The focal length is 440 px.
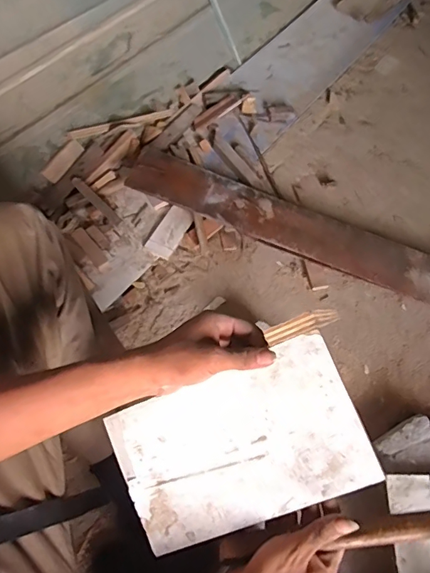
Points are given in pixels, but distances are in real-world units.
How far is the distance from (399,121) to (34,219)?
104.1 cm

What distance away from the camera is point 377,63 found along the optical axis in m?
1.280

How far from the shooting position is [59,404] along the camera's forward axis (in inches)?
15.63

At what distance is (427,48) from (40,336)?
1.431 meters

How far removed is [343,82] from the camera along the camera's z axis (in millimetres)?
1235

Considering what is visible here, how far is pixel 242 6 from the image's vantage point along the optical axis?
47.30 inches

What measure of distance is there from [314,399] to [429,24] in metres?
1.488

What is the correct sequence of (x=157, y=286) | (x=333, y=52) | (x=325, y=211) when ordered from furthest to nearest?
(x=333, y=52), (x=325, y=211), (x=157, y=286)

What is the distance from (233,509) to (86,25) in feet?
3.126

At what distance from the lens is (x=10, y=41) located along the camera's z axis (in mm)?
848

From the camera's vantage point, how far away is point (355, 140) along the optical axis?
1146 mm

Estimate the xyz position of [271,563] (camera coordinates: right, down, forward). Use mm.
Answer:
(51, 250, 393)

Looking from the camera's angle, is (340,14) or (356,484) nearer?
(356,484)

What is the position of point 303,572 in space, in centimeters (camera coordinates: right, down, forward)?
(8.0, 25.9, 39.3)

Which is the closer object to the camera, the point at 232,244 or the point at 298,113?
the point at 232,244

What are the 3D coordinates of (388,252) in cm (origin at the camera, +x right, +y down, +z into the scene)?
(38.4, -7.4, 95.4)

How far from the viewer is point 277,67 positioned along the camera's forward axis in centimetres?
122.9

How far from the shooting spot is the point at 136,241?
3.111 feet

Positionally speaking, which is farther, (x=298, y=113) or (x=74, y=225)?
(x=298, y=113)

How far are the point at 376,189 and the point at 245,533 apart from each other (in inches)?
35.08

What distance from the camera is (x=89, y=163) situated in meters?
0.971

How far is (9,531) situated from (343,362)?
63.5 centimetres

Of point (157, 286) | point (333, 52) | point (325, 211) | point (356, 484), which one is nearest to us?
point (356, 484)
